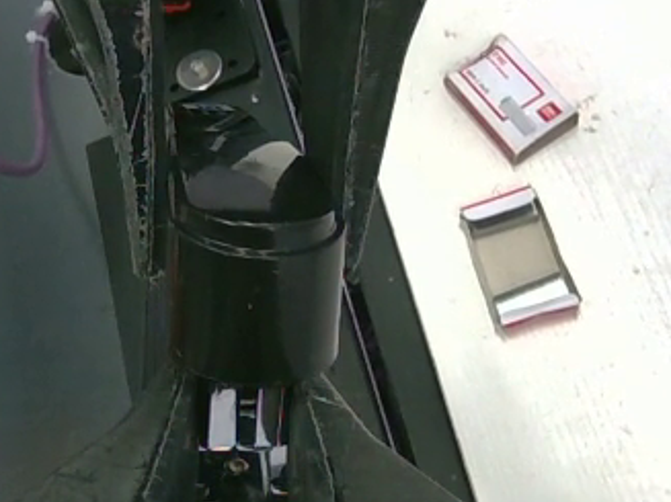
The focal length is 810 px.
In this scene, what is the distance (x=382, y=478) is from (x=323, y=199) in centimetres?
4.8

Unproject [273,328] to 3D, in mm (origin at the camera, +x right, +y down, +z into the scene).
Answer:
(-9, 12, 120)

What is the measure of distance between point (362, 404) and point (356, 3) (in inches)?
12.56

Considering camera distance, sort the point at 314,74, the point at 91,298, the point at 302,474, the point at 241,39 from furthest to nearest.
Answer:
the point at 241,39 > the point at 91,298 > the point at 314,74 > the point at 302,474

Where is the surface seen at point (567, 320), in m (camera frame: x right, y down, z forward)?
(0.113, 0.035, 0.407)

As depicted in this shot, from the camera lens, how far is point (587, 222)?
0.423m

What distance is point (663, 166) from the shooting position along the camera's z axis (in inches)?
16.67

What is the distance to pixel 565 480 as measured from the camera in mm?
381

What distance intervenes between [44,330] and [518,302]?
0.277m

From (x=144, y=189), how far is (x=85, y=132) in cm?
42.2

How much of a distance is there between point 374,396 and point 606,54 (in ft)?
0.732

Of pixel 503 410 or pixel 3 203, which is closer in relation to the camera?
pixel 503 410

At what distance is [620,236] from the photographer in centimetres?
41.6

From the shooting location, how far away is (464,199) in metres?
0.443

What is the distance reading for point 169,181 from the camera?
0.420ft

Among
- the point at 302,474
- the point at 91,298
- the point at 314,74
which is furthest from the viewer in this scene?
the point at 91,298

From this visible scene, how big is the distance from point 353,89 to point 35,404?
1.300ft

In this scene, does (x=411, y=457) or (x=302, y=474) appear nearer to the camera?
(x=302, y=474)

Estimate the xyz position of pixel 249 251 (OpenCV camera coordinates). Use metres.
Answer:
(-0.013, 0.000, 0.117)

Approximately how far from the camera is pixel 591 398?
39.1 centimetres

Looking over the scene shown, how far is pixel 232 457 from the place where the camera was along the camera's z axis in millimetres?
128

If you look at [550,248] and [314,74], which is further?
[550,248]

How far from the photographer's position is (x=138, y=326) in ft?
1.505
